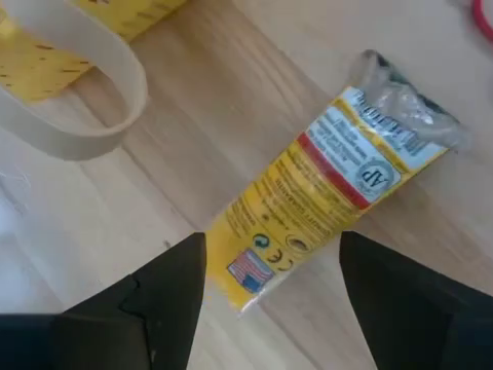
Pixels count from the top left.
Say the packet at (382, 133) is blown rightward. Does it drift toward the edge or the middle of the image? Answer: The edge.
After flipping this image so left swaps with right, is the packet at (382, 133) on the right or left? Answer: Left.
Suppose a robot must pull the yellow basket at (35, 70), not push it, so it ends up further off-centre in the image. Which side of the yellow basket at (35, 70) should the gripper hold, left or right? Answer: Left.
